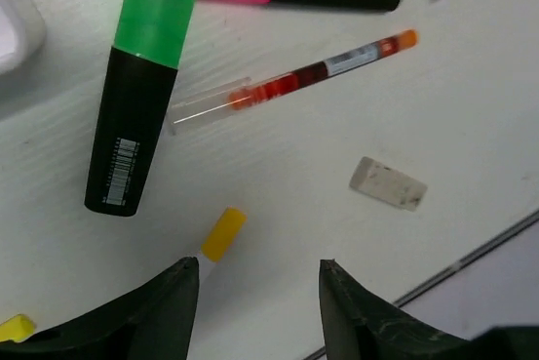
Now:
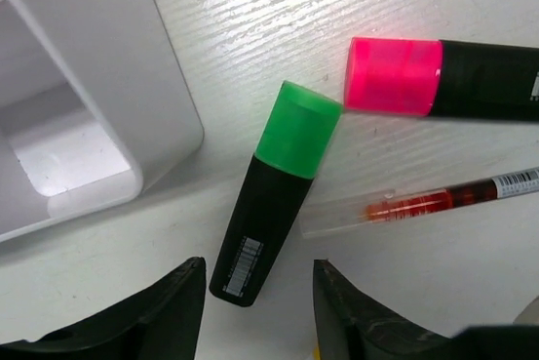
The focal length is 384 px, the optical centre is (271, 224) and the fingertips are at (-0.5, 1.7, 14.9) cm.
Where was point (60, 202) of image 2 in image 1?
out of view
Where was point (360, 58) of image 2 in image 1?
out of view
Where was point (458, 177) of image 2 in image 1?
[297, 62]
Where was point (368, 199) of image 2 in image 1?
[230, 88]
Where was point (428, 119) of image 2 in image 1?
[269, 7]
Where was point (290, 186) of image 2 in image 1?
[157, 78]
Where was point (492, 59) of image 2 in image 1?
out of view
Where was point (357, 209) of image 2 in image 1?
[222, 98]
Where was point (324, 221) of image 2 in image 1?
[193, 114]
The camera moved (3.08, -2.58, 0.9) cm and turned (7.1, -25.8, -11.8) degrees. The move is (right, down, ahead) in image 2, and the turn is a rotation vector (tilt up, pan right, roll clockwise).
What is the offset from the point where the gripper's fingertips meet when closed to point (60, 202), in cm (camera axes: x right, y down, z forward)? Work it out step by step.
In image 1: out of view, so can't triangulate
Depth ≈ 17.8 cm
Right of the camera = (x − centre x) × depth / focal length = (60 − 271) × 17.8 / 384 = -9.8 cm
Down from the camera = (y − centre y) × depth / focal length = (202 − 224) × 17.8 / 384 = -1.0 cm
Offset = (right, down, depth) − fingertips = (-9.8, -1.0, 17.8) − (-0.5, 1.7, 14.9) = (-9.3, -2.7, 2.9) cm
Would closing now pinch that exact spot? no
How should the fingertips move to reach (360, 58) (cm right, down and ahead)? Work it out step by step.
In image 1: out of view, so can't triangulate
Depth ≈ 13.9 cm
Right of the camera = (x − centre x) × depth / focal length = (360 − 271) × 13.9 / 384 = 3.2 cm
Down from the camera = (y − centre y) × depth / focal length = (58 − 224) × 13.9 / 384 = -6.0 cm
Offset = (right, down, depth) − fingertips = (3.2, -6.0, 13.9) − (-0.5, 1.7, 14.9) = (3.7, -7.7, -1.0) cm
Would closing now pinch that exact spot? no
